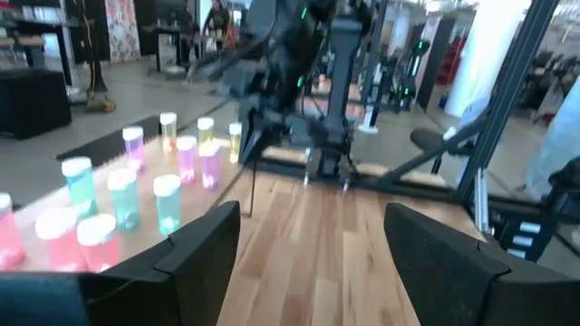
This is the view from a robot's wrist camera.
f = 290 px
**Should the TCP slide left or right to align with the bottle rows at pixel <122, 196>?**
left

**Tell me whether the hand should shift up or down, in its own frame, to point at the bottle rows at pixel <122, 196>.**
down

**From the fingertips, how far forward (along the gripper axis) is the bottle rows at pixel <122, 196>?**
0.177 m

